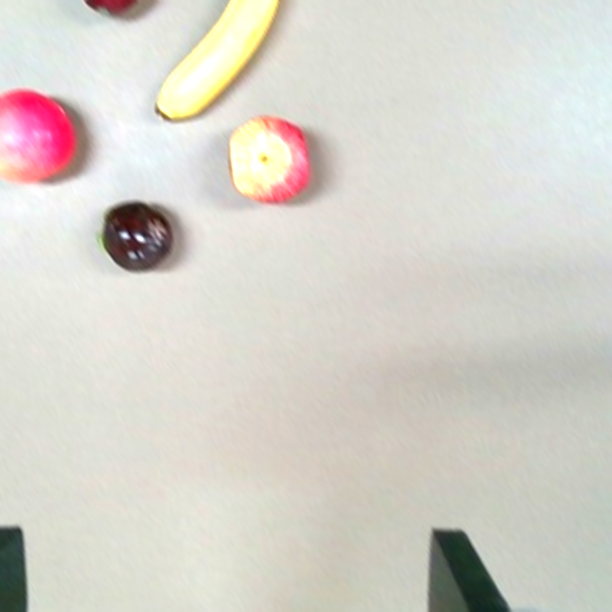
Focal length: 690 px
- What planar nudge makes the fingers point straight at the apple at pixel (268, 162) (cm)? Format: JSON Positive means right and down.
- {"right_cm": 0.9, "down_cm": -14.2}
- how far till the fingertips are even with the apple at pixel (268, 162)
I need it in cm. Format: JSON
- {"answer_cm": 40.1}
